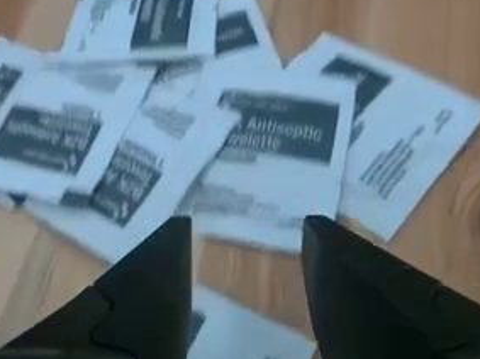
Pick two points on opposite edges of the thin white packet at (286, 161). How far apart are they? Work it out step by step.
True size ≈ 3.4 cm
Endpoints: (219, 153), (344, 168)
Size in pixels = sqrt((344 - 219)^2 + (168 - 153)^2) = 126 px
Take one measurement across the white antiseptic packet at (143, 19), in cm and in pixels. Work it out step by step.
True size ≈ 5.2 cm
Endpoints: (69, 26), (215, 14)
Size in pixels = sqrt((215 - 69)^2 + (26 - 14)^2) = 146 px
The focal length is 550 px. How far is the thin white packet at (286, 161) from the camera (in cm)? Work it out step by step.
Depth = focal length * true size / size in pixels = 550 * 3.4 / 126 = 14.8 cm
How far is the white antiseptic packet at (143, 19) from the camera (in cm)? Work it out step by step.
Depth = focal length * true size / size in pixels = 550 * 5.2 / 146 = 19.6 cm
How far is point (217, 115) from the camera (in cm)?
16.0
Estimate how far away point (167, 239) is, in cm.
9.2
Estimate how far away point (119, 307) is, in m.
0.068
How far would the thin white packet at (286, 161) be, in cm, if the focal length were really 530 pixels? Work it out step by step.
Depth = focal length * true size / size in pixels = 530 * 3.4 / 126 = 14.3 cm
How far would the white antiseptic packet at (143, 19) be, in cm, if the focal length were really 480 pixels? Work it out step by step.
Depth = focal length * true size / size in pixels = 480 * 5.2 / 146 = 17.1 cm
